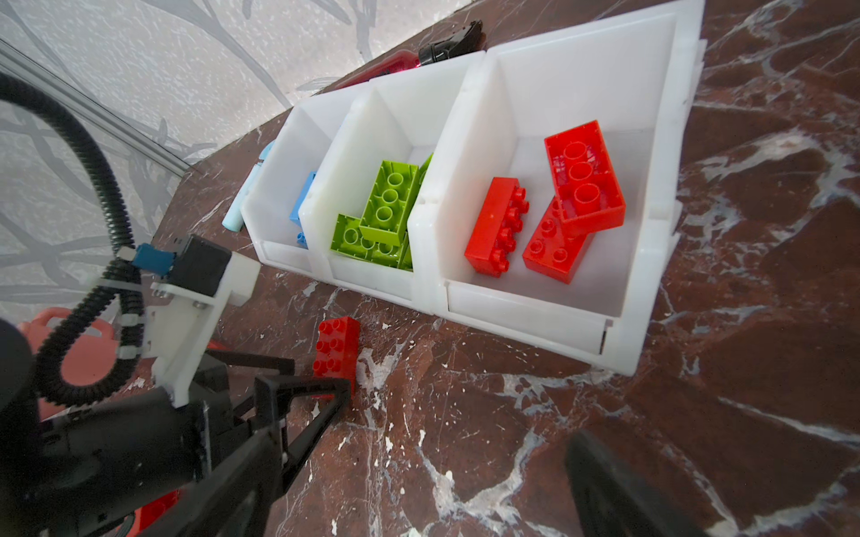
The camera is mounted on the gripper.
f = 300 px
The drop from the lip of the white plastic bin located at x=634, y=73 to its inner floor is 8 centimetres.
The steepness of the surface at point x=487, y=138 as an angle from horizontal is 90°.
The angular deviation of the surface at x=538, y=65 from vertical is 1°.
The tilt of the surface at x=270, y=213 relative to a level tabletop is 86°.
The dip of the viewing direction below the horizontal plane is 53°.
